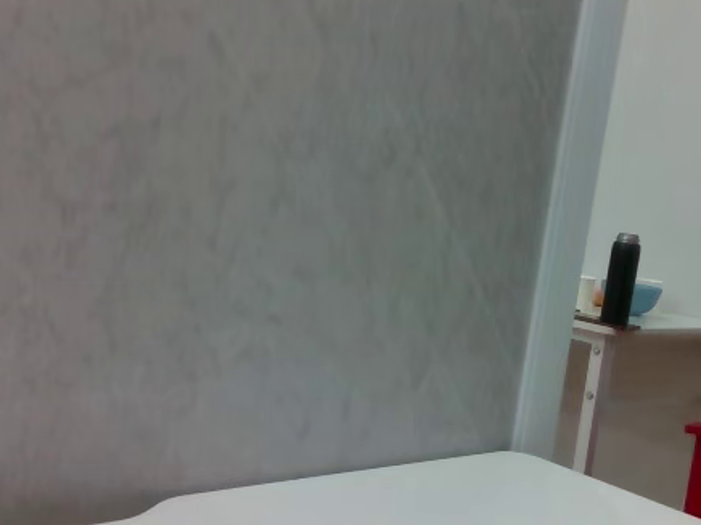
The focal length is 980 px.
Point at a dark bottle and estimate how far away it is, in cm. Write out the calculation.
Position in the image: (621, 275)
Endpoints: (612, 323), (629, 233)
Apparent size = sqrt((629 - 612)^2 + (323 - 233)^2) = 92 px
Actual size: about 19.8 cm
Depth = focal length * actual size / apparent size = 980 * 19.8 / 92 = 210.9 cm
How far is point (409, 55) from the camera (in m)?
0.782
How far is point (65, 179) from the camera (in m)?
0.596
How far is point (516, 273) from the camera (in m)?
0.913
